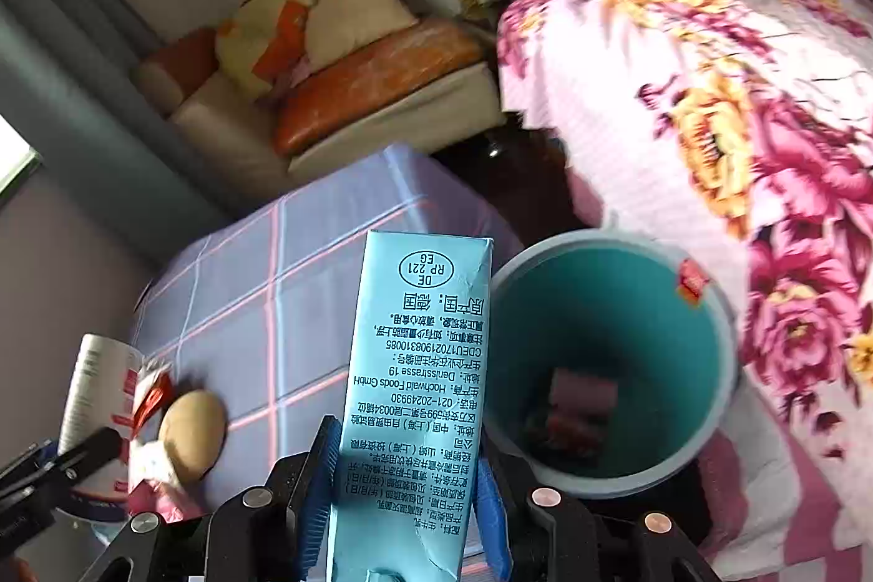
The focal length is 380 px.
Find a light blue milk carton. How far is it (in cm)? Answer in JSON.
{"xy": [409, 428], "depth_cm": 10.5}
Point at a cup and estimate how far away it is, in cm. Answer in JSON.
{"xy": [97, 403], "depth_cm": 16.4}
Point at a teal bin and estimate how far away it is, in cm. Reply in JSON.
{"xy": [614, 359], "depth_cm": 44.2}
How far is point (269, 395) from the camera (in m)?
0.33
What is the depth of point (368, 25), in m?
1.02
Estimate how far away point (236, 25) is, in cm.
97.6
